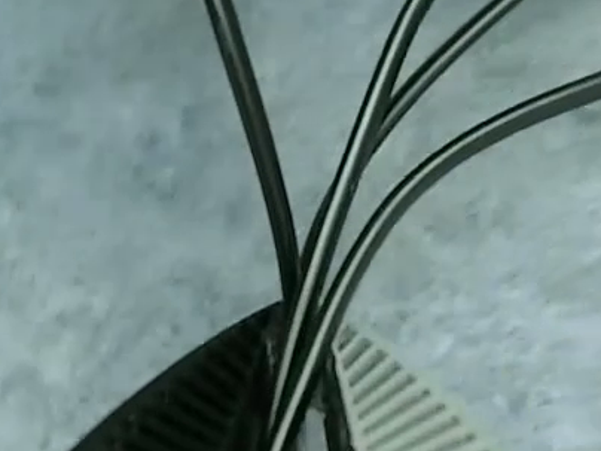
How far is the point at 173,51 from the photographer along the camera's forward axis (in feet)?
0.47

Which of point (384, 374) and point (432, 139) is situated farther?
point (432, 139)

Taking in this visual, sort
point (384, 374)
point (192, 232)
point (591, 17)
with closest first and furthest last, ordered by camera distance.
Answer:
point (384, 374), point (591, 17), point (192, 232)

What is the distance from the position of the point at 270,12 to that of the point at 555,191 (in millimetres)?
71

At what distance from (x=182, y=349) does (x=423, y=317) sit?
6.0 cm

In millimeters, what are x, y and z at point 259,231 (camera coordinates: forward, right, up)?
(154, -9, -1)

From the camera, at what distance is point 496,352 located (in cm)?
15.6

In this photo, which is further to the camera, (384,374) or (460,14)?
(460,14)

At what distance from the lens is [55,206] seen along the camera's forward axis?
159 mm

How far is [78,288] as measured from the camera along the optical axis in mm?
165

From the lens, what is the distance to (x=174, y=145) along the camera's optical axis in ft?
0.49

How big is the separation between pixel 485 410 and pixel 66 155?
4.53 inches

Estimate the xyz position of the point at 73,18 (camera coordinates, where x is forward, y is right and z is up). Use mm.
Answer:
(143, -48, 43)

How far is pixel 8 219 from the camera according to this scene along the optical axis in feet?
0.53

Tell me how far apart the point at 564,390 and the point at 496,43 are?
82mm

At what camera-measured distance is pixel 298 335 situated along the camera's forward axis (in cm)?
11.6

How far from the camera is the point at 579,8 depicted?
5.07 inches

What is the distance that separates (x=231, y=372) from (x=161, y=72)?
0.228 feet

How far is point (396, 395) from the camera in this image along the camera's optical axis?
103 millimetres

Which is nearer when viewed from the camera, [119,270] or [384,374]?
[384,374]

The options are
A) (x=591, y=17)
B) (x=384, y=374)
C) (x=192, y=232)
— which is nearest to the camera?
(x=384, y=374)

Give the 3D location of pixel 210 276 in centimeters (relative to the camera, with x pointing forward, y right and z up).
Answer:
(16.0, -2.1, -1.2)

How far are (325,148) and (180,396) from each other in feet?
0.21
